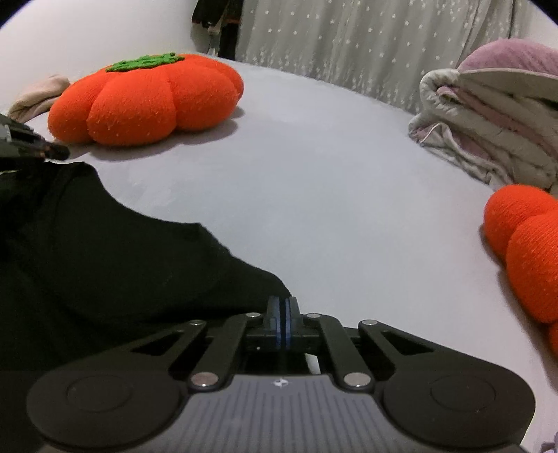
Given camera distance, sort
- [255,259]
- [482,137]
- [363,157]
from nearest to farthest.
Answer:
1. [255,259]
2. [363,157]
3. [482,137]

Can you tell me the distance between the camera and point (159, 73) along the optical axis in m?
0.303

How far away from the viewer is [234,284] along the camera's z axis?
0.571 feet

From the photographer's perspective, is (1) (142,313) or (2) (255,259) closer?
(1) (142,313)

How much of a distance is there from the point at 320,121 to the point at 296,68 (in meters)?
1.841

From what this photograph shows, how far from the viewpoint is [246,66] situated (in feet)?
3.397

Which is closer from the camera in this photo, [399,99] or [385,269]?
[385,269]

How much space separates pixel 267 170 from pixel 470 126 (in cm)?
56.4

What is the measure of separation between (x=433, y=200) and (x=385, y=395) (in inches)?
15.35

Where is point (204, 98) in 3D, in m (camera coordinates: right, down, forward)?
(-0.109, -0.207, 0.324)

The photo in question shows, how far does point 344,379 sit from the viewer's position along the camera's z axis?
54 millimetres

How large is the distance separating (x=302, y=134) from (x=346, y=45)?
71.58 inches

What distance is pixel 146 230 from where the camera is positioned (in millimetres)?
203

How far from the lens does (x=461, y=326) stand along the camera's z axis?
18.8 centimetres

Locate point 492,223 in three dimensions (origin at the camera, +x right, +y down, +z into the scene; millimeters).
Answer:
(298, -24, 272)

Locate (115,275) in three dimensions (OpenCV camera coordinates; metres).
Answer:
(-0.121, 0.025, 0.163)

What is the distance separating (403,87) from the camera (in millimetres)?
1616

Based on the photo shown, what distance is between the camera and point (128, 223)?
0.204 meters

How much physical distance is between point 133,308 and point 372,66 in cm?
219.4

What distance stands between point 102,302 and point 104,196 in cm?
13.5

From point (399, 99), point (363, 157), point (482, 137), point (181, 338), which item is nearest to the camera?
point (181, 338)

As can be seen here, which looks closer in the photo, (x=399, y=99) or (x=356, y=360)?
(x=356, y=360)

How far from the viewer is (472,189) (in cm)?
44.9
